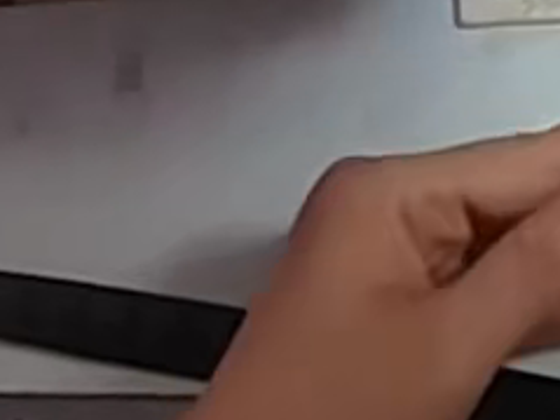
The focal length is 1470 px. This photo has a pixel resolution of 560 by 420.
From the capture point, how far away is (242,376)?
0.989ft

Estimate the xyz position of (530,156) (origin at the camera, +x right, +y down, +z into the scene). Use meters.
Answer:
(0.052, -0.011, 0.306)

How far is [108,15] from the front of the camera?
1.243 feet

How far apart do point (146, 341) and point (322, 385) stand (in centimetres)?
8.4

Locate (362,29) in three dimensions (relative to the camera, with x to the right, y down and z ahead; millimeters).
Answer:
(20, -45, 367)

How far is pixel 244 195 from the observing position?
0.364 metres

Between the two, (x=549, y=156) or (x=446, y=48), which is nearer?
(x=549, y=156)

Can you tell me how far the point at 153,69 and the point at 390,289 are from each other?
110mm

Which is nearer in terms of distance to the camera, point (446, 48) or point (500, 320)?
point (500, 320)

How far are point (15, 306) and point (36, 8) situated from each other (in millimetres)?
76

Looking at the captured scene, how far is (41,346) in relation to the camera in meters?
0.374

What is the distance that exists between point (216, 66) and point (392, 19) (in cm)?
4.6

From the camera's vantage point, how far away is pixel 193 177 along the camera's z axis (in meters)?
0.368

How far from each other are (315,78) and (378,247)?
82mm

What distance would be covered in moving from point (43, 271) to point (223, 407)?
8.7 centimetres

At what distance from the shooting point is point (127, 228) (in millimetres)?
366

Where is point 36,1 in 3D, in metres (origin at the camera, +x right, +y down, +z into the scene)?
(-0.062, -0.053, 0.382)

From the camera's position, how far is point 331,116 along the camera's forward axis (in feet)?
1.196

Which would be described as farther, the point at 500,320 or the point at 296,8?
the point at 296,8

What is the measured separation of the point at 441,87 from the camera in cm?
36.0

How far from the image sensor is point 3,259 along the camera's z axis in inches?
14.66
